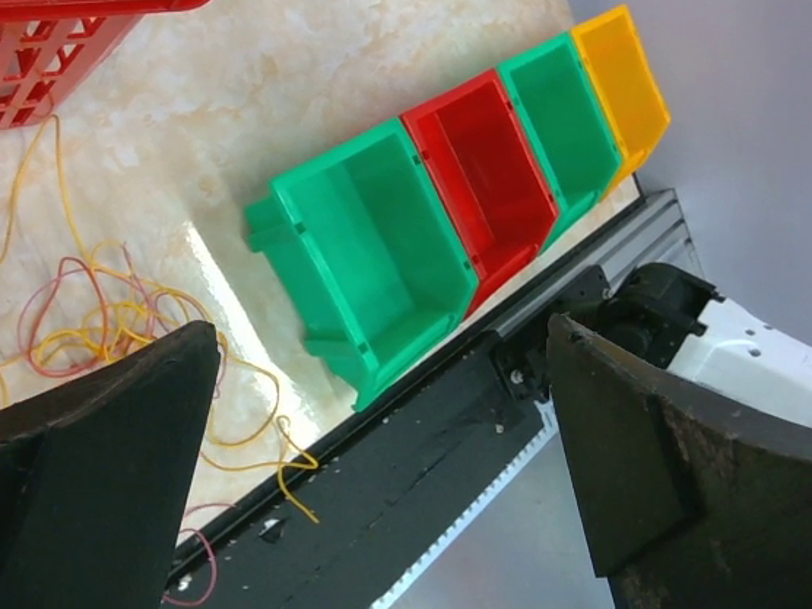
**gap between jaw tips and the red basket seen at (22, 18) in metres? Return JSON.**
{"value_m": 0.132}

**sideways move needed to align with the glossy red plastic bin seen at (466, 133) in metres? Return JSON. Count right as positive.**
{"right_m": 0.080}

